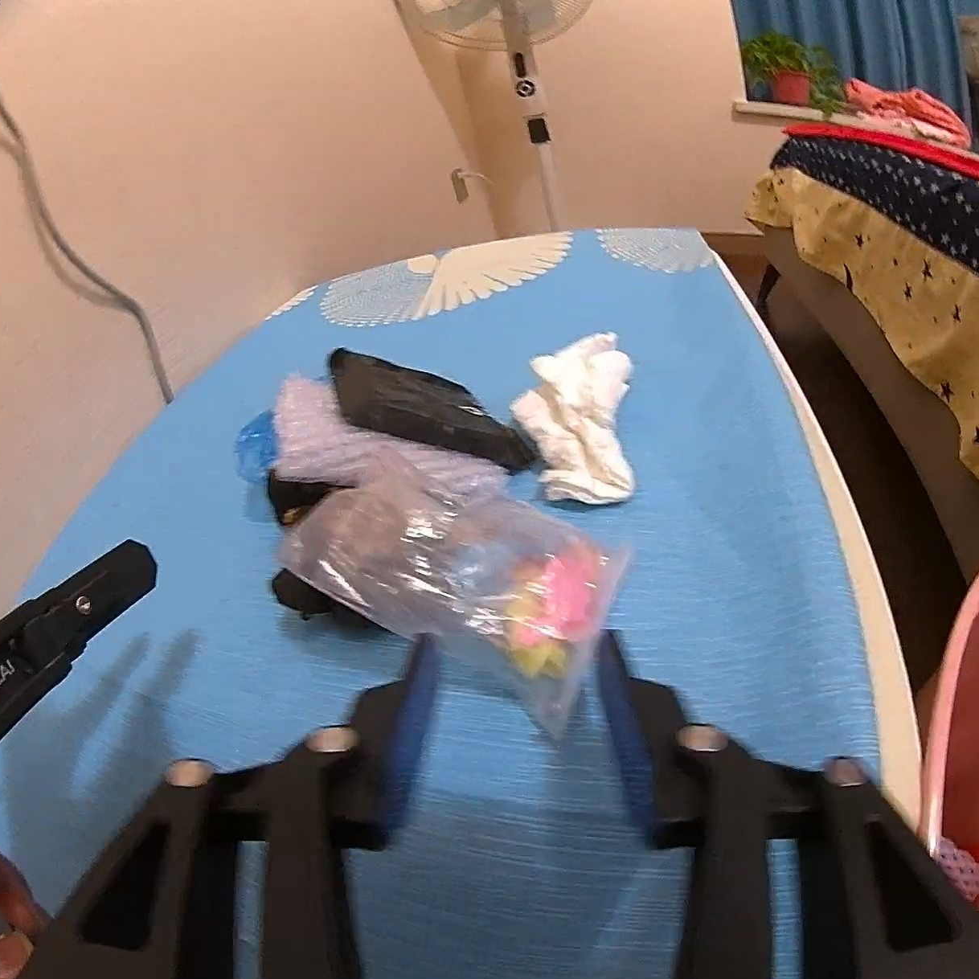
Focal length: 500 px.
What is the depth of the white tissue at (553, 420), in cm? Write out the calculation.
Actual size ≈ 4.1 cm
Edges: (516, 422), (614, 419)
Size in pixels = √((614 − 516)² + (422 − 419)²) = 98 px
Depth = focal length × actual size ÷ size in pixels = 500 × 4.1 ÷ 98 = 20.9 cm
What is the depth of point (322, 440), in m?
0.15
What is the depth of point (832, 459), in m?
0.18
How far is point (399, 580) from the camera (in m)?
0.13
